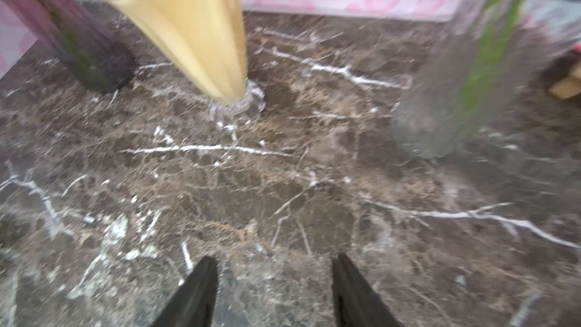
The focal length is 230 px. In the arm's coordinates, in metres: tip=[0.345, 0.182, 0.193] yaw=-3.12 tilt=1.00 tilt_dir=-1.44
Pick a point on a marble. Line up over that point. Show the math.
Marble: at (110, 185)
Going straight down, the gripper lands at: (298, 276)
Error right in the picture ≈ -0.276 m
Error up in the picture ≈ 0.108 m
Picture right, in the arm's axes = (cos(yaw), sin(yaw)) = (cos(-3.12), sin(-3.12)) = (-1.000, -0.022)
Picture up, in the arm's axes = (-sin(yaw), cos(yaw)) = (0.022, -1.000)
Move = error right · picture right + error up · picture up = -0.276 · (-1.000, -0.022) + 0.108 · (0.022, -1.000) = (0.278, -0.102) m
Goal = tip + move = (0.345, 0.182) + (0.278, -0.102) = (0.623, 0.080) m
Distance to move = √(0.278² + (-0.102)²) = 0.296 m
Already lined up (within 0.02 m)? 0.296 ≥ 0.02, so no
